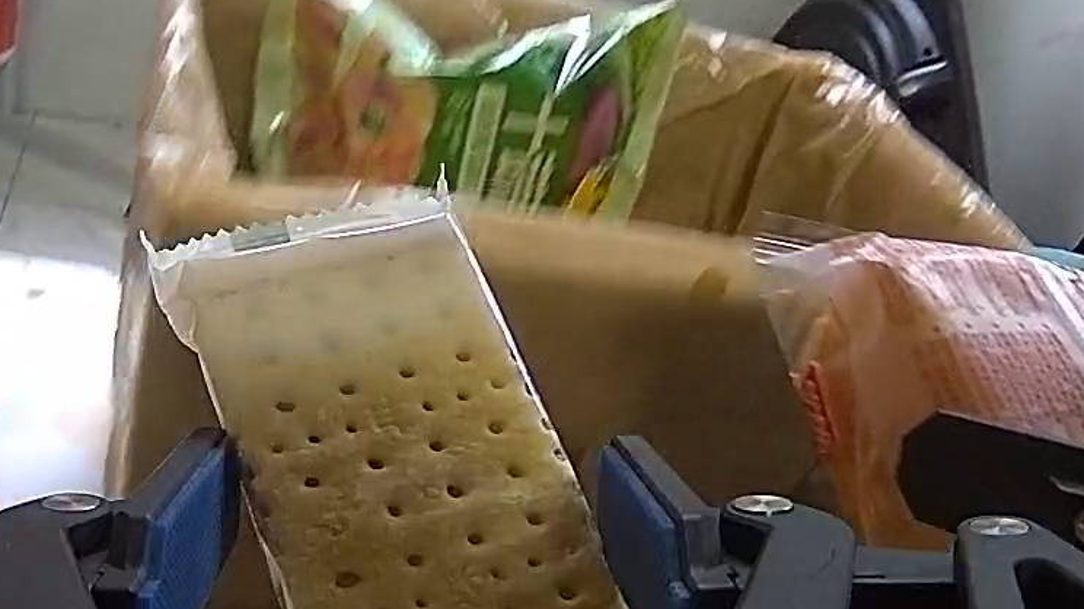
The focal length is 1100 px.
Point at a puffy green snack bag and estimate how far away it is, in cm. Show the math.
Location: (550, 115)
Edges: (260, 52), (658, 121)
Apparent size = √((658 − 260)² + (121 − 52)²) = 404 px
True size ≈ 15.5 cm
Depth = focal length × true size / apparent size = 1100 × 15.5 / 404 = 42.2 cm
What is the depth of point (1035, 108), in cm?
144.7
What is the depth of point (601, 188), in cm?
42.1
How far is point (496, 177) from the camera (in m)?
0.394
